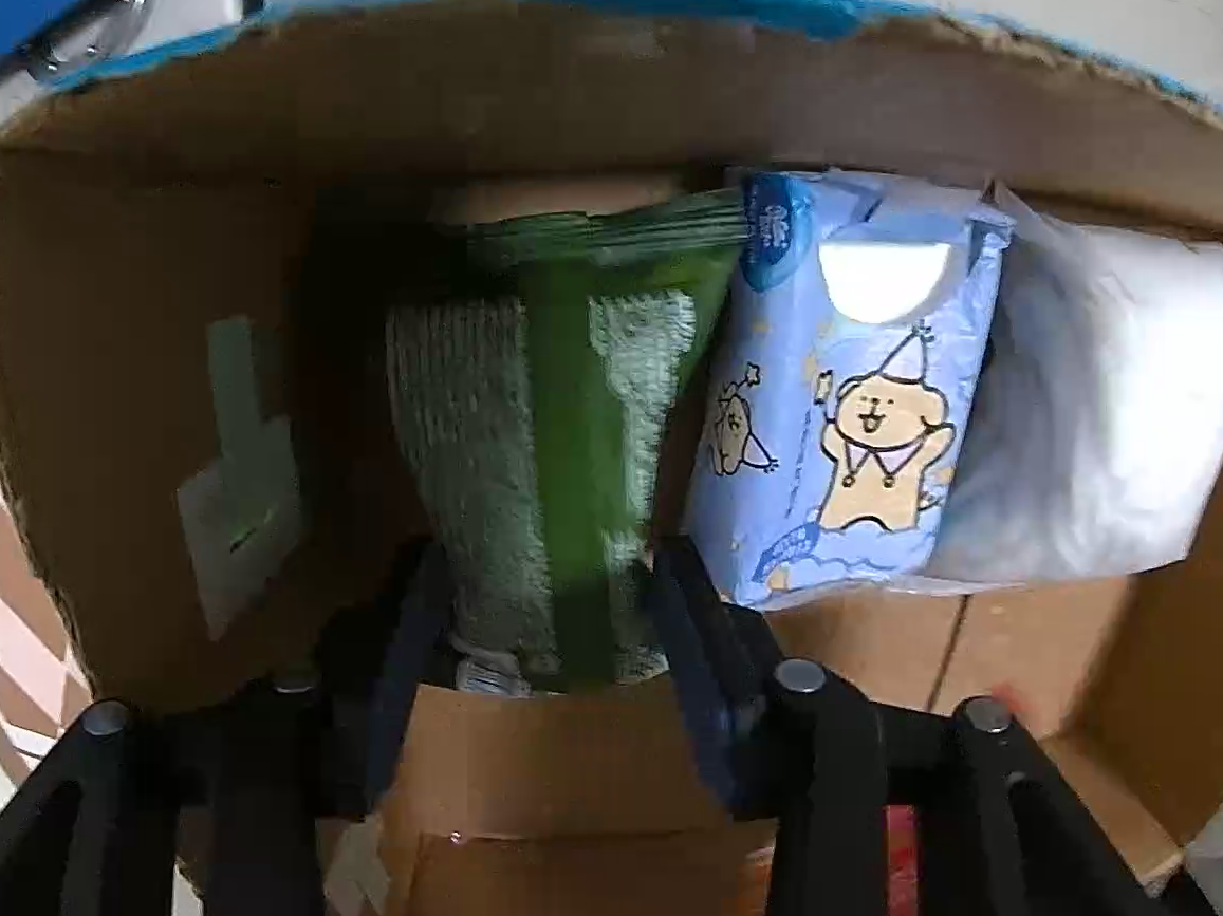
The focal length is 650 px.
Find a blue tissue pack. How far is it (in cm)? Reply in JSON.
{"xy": [866, 281], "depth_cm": 12.1}
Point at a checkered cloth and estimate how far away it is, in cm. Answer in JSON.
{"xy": [3, 611], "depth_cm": 19.5}
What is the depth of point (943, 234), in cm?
11.7
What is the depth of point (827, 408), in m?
0.13
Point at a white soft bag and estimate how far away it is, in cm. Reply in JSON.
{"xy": [1077, 433], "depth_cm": 11.2}
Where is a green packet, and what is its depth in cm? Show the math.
Location: (549, 343)
Opposite edges: (389, 392), (660, 443)
Span in the image = √((660 − 389)² + (443 − 392)²) = 276 px
True span ≈ 5.1 cm
Distance = focal length × true span / span in the image = 650 × 5.1 / 276 = 12.0 cm
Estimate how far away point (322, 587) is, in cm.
14.5
